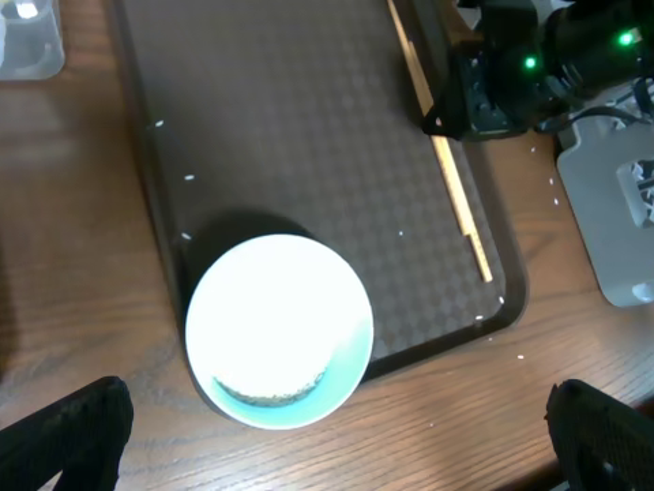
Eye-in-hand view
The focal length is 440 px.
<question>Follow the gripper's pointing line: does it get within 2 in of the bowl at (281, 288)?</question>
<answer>no</answer>
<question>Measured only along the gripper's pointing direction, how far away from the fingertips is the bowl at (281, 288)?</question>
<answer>0.198 m</answer>
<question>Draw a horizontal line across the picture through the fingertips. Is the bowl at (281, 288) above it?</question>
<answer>yes</answer>
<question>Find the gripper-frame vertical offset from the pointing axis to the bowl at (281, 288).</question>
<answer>down by 0.093 m</answer>
